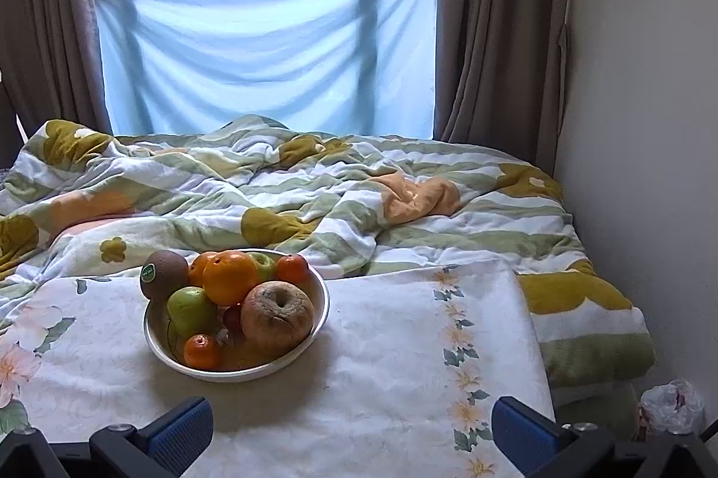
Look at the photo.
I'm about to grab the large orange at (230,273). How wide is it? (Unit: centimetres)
5.7 cm.
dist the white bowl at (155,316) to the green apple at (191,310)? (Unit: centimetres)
5.4 cm.
